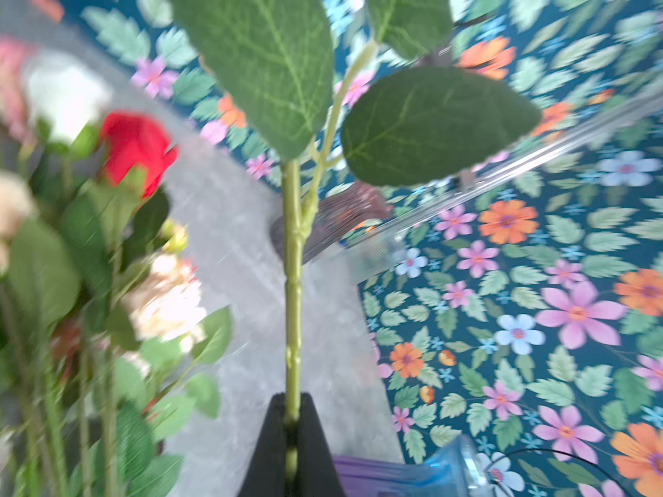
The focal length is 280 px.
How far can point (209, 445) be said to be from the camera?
0.270 metres

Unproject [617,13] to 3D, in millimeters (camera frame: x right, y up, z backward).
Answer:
(474, 370, -548)

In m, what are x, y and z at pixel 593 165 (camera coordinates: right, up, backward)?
(0.624, 0.188, -0.772)

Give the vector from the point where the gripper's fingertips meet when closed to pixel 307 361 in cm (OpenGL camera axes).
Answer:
(-3.2, -13.6, -39.6)

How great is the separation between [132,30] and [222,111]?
15.9 cm

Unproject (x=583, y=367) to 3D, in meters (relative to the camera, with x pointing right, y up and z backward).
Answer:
(0.522, -0.234, -0.662)

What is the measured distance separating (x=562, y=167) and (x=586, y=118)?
108 millimetres

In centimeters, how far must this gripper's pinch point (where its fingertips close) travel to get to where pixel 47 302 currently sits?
16.5

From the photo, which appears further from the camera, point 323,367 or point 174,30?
point 323,367

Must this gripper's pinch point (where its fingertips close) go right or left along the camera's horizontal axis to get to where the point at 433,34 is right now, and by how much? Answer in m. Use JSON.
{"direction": "right", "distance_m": 0.042}

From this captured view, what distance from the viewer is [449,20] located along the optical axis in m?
0.084

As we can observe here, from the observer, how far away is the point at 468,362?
2.482ft

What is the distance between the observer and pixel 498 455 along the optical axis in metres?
0.677

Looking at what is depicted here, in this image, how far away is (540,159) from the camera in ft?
2.676

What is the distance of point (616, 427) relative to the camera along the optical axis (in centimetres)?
61.6

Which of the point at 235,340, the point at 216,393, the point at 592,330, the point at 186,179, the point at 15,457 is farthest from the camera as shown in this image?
the point at 592,330

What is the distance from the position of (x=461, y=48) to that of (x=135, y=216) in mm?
577

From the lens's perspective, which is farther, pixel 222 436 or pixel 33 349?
pixel 222 436

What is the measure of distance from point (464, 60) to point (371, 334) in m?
0.674

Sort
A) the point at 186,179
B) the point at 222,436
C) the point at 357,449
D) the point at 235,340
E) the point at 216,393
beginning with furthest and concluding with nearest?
the point at 357,449
the point at 186,179
the point at 235,340
the point at 222,436
the point at 216,393

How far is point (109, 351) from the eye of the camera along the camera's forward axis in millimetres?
175

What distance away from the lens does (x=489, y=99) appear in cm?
6.9

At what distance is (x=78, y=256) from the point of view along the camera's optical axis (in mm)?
156

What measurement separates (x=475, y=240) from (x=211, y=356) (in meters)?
0.791

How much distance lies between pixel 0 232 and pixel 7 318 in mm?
50

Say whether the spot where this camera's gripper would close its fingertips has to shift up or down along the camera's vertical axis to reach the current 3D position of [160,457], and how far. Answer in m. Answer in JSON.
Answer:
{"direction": "down", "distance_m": 0.098}

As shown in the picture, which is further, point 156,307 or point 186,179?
point 186,179
